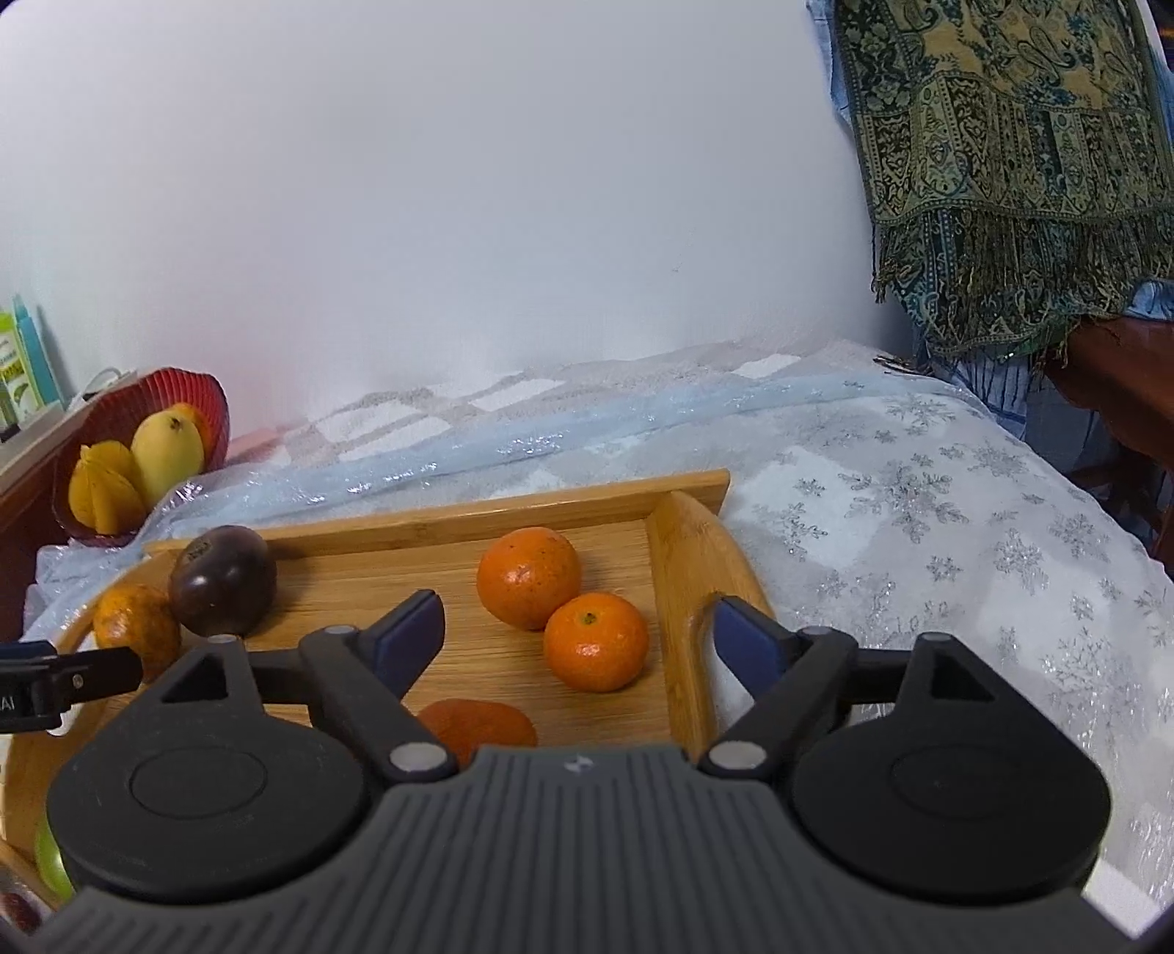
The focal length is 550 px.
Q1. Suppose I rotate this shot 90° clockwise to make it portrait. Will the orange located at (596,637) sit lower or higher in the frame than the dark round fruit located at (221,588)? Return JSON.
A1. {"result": "lower"}

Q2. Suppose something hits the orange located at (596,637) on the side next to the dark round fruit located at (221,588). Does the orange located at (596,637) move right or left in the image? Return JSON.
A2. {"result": "right"}

